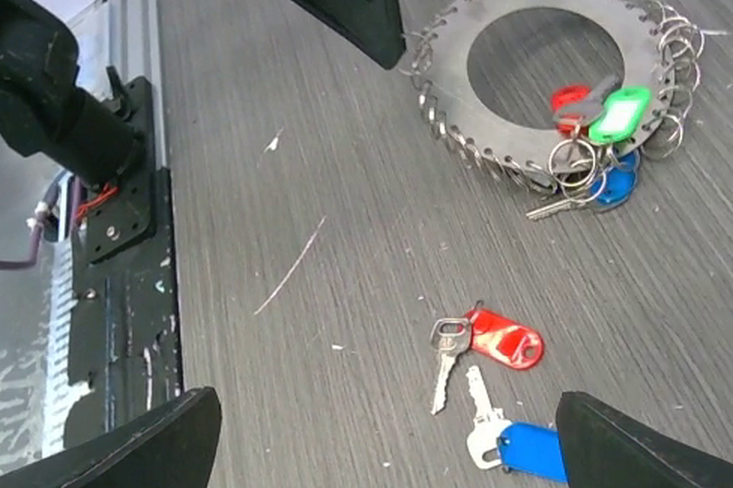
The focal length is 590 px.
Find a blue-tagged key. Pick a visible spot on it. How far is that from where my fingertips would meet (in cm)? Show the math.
Where the fingertips would meet: at (385, 403), depth ≈ 14.9 cm
Blue-tagged key: at (530, 449), depth ≈ 27.3 cm
Ahead = object depth − fingertip depth = 27.3 − 14.9 = 12.4 cm
Right of the fingertips ≈ 6.5 cm
Down from the fingertips ≈ 3.6 cm
Total distance = √(ahead² + right² + down²) = √(12.4² + 6.5² + 3.6²) = 14.5 cm
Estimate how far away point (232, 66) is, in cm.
51.5
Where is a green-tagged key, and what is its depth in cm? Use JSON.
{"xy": [618, 123], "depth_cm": 29.5}
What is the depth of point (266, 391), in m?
0.36
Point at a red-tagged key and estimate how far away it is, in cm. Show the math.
Position in the image: (508, 341)
Edges: (470, 322), (539, 358)
Size in pixels = √((539 − 470)² + (358 − 322)²) = 78 px
Physical size ≈ 4.2 cm
Depth = focal length × physical size / size in pixels = 590 × 4.2 / 78 = 31.8 cm
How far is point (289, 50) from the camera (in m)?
0.49
